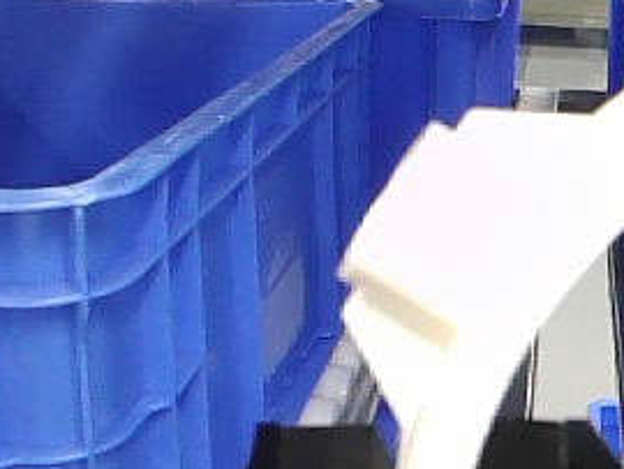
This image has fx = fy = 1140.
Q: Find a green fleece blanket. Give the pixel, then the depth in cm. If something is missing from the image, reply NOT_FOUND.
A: NOT_FOUND
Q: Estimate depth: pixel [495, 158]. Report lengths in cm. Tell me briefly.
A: Looks like 10.7 cm.
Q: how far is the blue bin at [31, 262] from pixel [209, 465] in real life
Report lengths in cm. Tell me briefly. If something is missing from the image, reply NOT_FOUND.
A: Approximately 11.5 cm.
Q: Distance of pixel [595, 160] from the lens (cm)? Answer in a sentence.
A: Pixel [595, 160] sits about 10.0 cm away.
